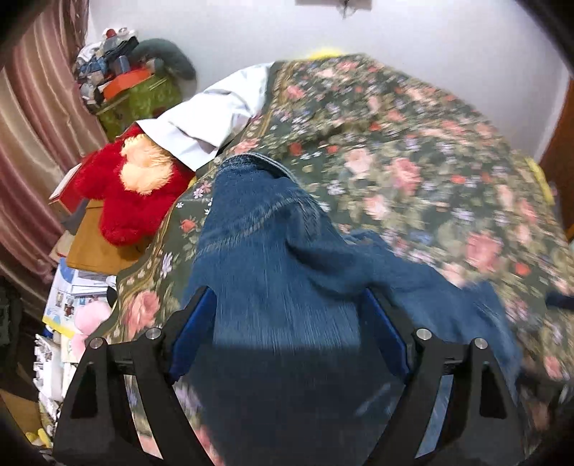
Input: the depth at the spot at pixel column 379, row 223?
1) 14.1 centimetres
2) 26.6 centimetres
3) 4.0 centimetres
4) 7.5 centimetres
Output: 2) 26.6 centimetres
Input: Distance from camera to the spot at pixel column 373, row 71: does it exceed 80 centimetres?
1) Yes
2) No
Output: 2) No
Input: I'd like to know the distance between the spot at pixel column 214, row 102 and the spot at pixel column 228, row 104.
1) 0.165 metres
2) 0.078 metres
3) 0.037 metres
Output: 3) 0.037 metres
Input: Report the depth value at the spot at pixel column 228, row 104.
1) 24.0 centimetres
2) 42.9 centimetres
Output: 2) 42.9 centimetres
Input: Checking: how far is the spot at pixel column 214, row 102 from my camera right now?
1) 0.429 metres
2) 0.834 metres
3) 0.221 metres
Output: 1) 0.429 metres
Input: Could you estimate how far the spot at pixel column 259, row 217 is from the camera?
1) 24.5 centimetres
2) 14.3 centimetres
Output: 2) 14.3 centimetres
